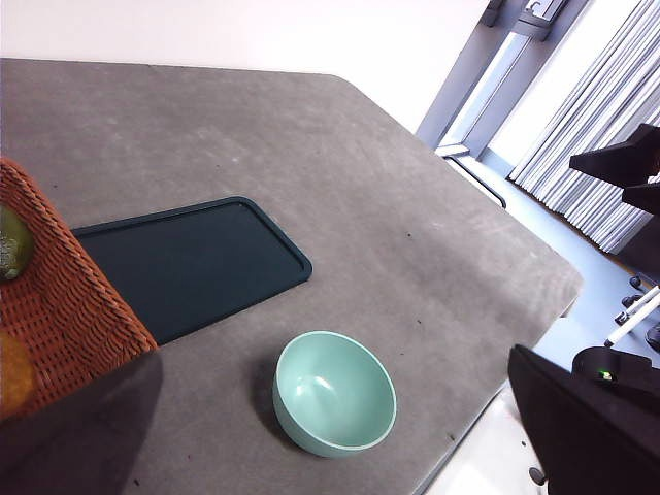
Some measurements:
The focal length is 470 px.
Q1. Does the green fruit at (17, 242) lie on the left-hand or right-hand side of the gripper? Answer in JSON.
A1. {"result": "left"}

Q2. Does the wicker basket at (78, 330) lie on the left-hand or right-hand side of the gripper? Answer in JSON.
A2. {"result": "left"}

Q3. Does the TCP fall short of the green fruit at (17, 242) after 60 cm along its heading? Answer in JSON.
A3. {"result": false}

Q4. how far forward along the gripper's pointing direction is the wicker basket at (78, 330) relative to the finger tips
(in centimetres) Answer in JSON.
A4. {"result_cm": 24.2}

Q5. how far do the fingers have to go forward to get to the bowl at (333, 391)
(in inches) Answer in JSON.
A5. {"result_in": 11.6}

